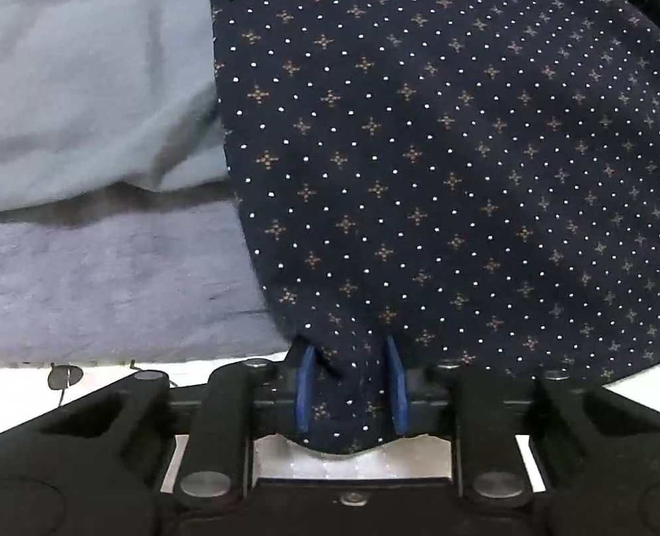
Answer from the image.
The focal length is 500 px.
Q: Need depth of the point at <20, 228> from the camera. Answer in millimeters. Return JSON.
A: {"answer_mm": 146}
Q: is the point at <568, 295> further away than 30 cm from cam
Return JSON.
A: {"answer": false}
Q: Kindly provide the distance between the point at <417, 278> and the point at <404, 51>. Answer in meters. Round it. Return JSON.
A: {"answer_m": 0.08}
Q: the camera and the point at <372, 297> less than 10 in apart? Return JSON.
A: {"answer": true}
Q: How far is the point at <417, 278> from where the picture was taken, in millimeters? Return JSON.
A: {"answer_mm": 153}
